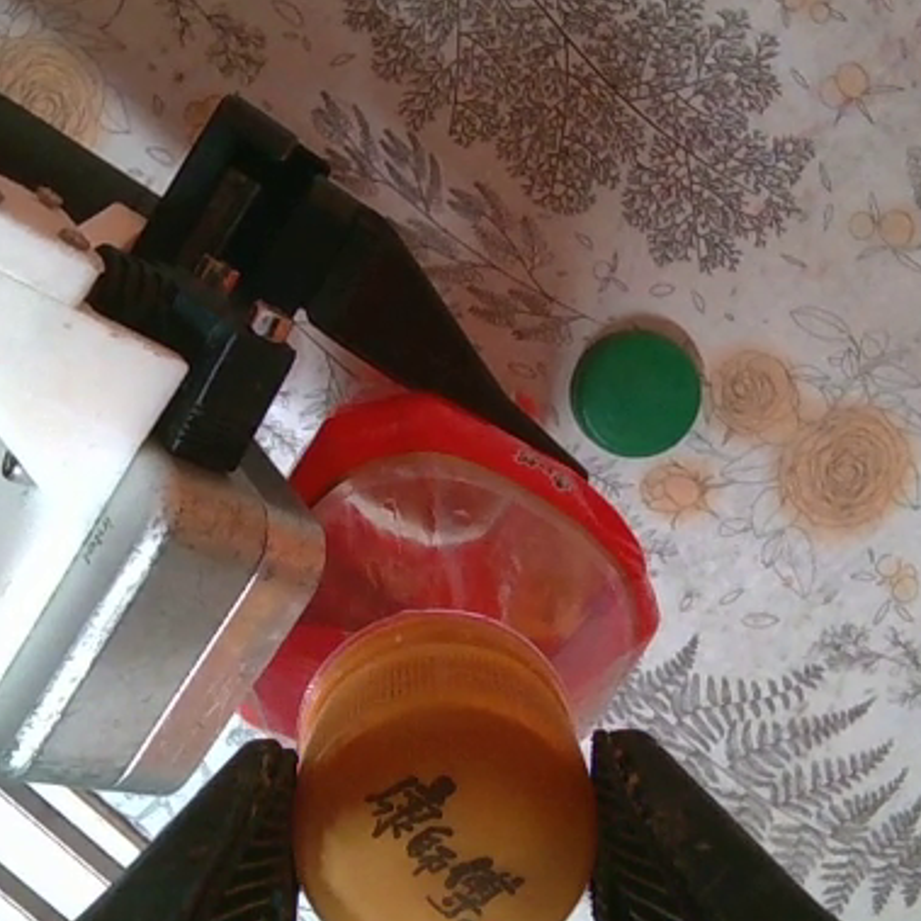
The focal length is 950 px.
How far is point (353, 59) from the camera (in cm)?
28.5
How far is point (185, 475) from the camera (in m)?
0.102
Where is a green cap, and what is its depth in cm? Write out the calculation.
Pixel: (635, 392)
Edge pixels: (588, 437), (686, 339)
Apparent size = √((686 − 588)² + (437 − 339)²) = 139 px
Physical size ≈ 4.4 cm
Depth = focal length × physical size / apparent size = 950 × 4.4 / 139 = 30.1 cm
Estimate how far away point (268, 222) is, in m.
0.154
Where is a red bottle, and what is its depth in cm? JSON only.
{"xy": [484, 540], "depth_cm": 13.2}
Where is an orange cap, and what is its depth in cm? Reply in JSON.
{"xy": [441, 810], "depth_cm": 8.8}
